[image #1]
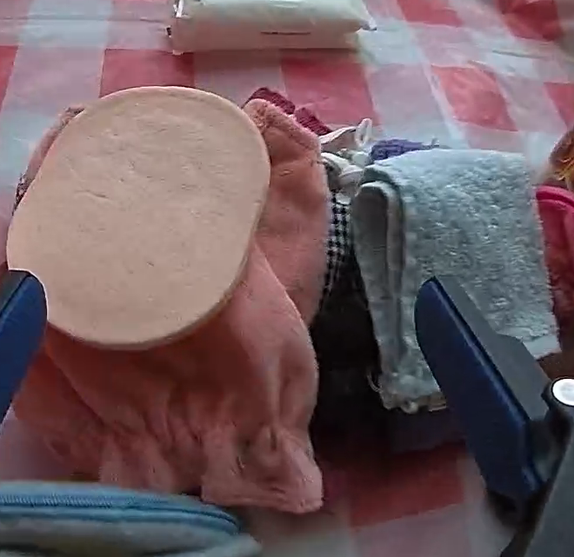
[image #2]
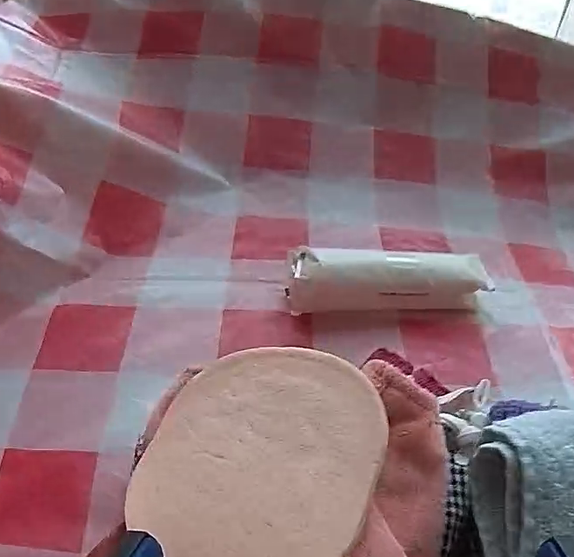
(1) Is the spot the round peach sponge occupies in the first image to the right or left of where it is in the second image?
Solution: left
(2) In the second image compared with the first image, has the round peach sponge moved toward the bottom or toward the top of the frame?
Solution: toward the bottom
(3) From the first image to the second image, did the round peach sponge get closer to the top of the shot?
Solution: no
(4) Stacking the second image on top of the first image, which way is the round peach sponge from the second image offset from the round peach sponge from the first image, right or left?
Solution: right
